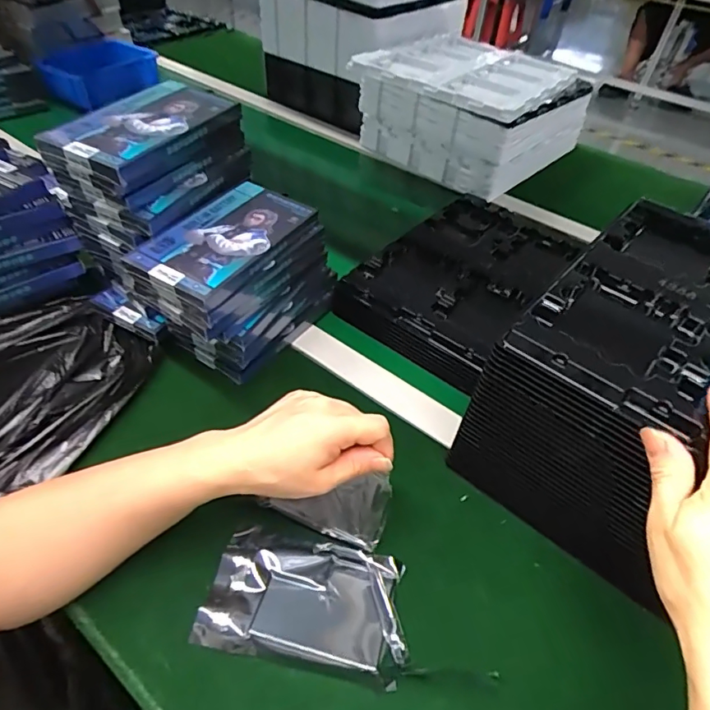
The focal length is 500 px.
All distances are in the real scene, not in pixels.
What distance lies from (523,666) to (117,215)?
19.45 inches

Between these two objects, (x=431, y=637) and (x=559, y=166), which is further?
(x=559, y=166)

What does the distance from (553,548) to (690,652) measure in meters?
0.16

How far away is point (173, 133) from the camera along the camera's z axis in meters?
0.46

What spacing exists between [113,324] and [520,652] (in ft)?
1.59

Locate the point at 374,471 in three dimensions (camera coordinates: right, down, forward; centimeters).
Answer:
(1.4, 8.5, 36.3)

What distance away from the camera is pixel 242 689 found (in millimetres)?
331

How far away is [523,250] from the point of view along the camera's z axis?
65.9 cm

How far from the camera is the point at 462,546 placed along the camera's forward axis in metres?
0.41

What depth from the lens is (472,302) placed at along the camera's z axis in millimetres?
570

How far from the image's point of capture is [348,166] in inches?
37.99

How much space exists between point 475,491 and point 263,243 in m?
0.30

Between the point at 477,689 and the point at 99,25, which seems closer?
the point at 477,689

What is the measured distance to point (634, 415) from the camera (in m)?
0.32

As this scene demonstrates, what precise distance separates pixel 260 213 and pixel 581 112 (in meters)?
0.70

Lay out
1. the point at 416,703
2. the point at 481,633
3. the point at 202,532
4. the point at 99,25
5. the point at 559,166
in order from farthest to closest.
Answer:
the point at 99,25
the point at 559,166
the point at 202,532
the point at 481,633
the point at 416,703

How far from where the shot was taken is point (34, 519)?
333mm

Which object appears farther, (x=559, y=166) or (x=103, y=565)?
(x=559, y=166)

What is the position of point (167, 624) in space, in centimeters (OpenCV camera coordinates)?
(-13.5, 19.3, 35.6)

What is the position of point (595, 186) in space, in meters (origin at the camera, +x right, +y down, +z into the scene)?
(0.450, -0.315, 0.930)

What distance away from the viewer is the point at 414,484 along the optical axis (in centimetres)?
44.2

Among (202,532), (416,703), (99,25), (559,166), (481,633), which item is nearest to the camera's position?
(416,703)

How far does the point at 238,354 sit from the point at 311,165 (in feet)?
2.13
